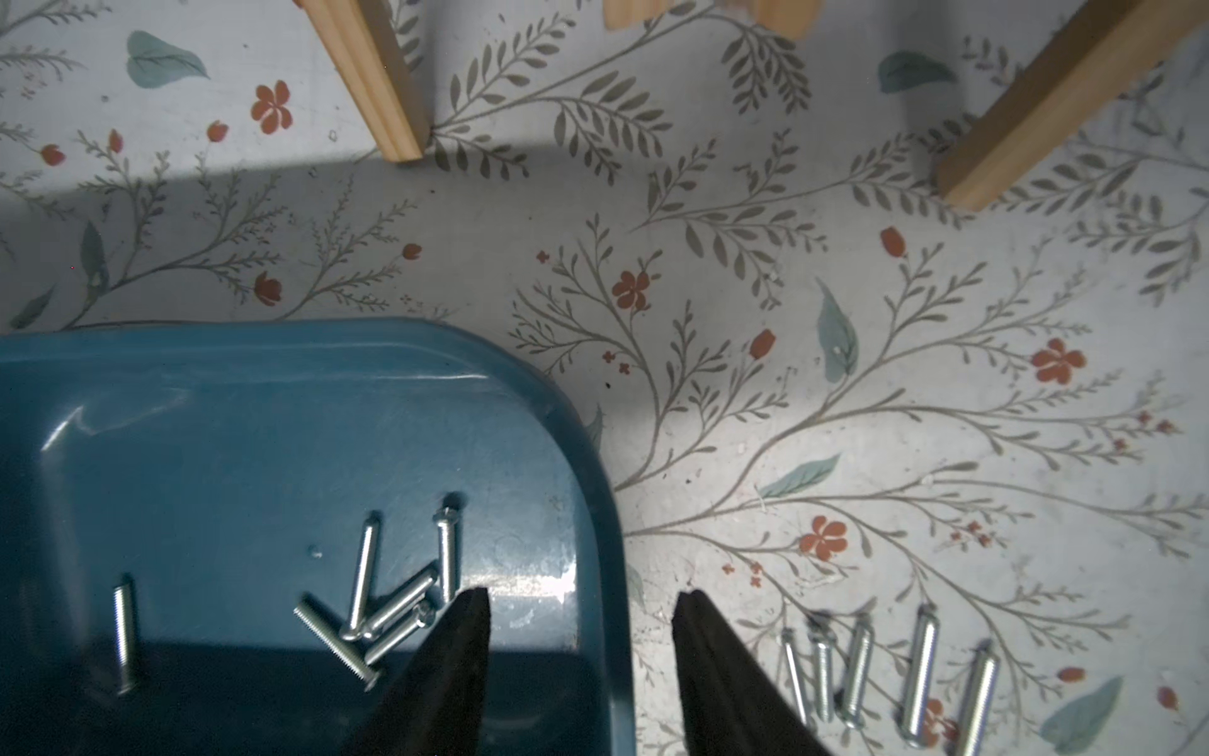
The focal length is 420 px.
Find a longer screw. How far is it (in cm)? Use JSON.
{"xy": [350, 631], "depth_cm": 16.6}
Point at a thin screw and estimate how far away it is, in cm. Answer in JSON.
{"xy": [304, 610], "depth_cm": 16.8}
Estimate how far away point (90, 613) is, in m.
0.18
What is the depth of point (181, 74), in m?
0.16
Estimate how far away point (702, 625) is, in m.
0.08
